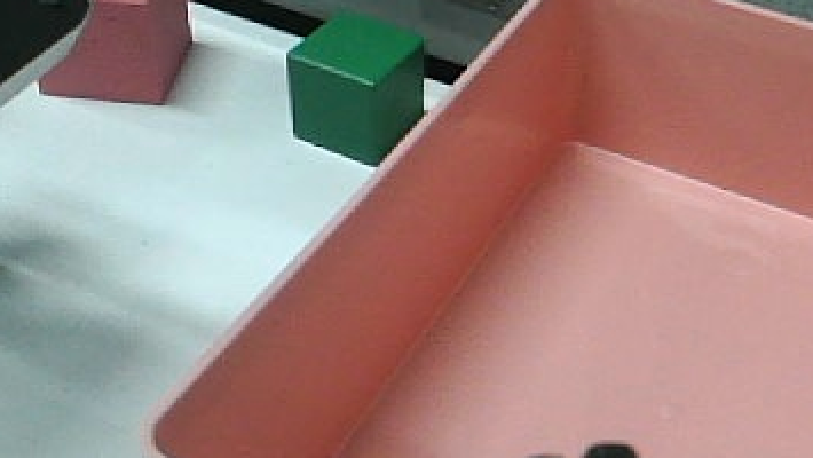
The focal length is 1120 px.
For this image, determine the depth of the green cube located at (358,72).
1. 10.9 inches 2. 20.9 inches
2. 20.9 inches
How far does the pink cube located at (129,51) sit from the green cube located at (358,72)?
1. 1.1 inches 2. 4.6 inches 3. 2.3 inches
2. 4.6 inches
To grasp the green cube located at (358,72), what opening width is needed?
1. 2.5 inches 2. 4.5 inches 3. 14.4 inches 4. 8.1 inches
1. 2.5 inches
Find the distance between the pink cube located at (129,51) and the camera.
1. 21.7 inches 2. 186.6 inches 3. 91.1 inches 4. 44.5 inches
1. 21.7 inches
